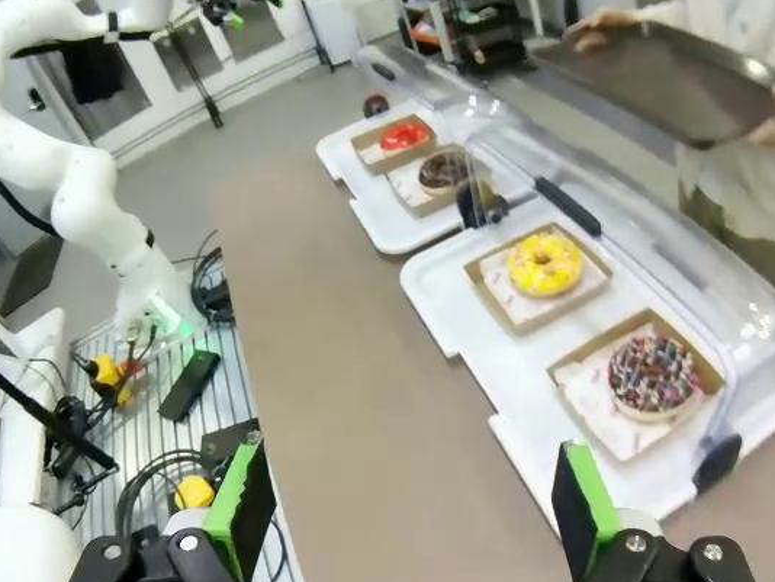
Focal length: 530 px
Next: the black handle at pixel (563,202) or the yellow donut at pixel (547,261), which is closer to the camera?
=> black handle
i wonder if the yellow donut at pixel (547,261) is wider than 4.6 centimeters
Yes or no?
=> yes
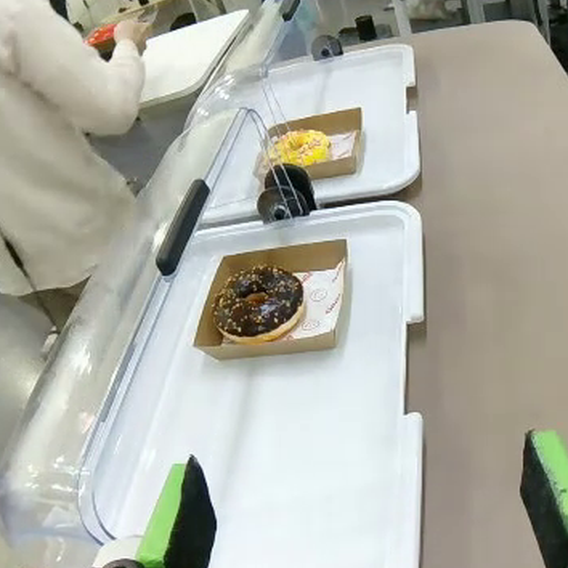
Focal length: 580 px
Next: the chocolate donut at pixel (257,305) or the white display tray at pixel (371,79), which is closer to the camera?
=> chocolate donut
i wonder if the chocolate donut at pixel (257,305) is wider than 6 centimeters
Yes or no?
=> yes
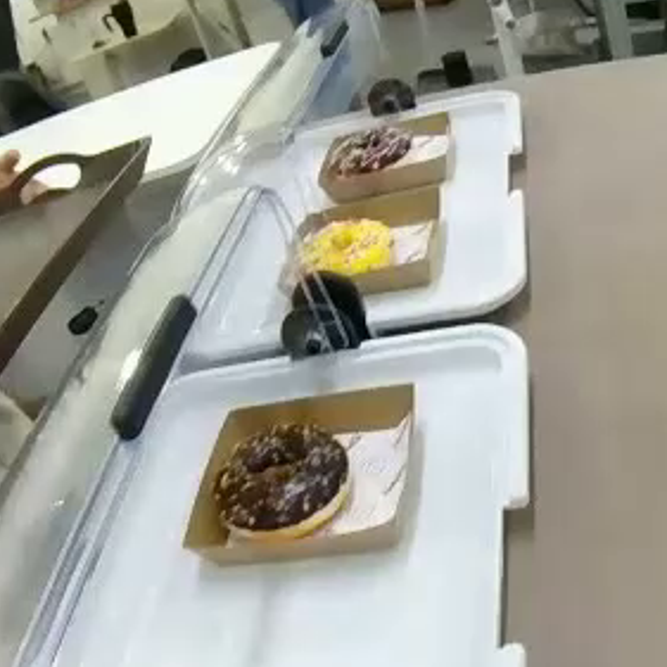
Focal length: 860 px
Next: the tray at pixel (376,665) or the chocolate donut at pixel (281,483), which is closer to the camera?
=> tray
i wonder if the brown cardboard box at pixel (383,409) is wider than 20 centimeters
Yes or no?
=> no
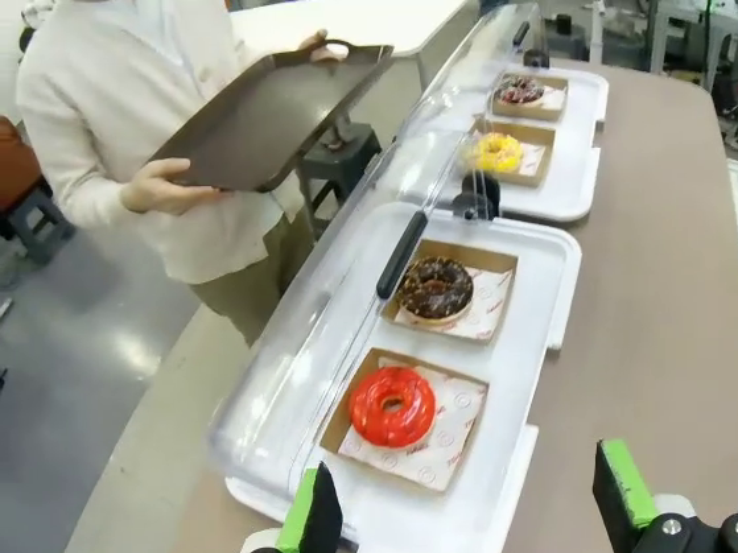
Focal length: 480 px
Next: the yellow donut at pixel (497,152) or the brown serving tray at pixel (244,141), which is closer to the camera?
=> brown serving tray
